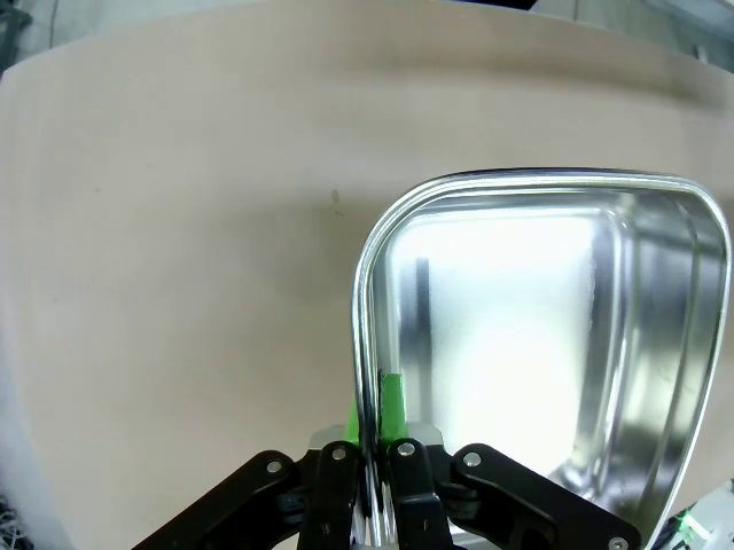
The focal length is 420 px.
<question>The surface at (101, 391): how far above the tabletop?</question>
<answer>0.0 in.</answer>
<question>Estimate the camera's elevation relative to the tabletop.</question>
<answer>12.0 in.</answer>
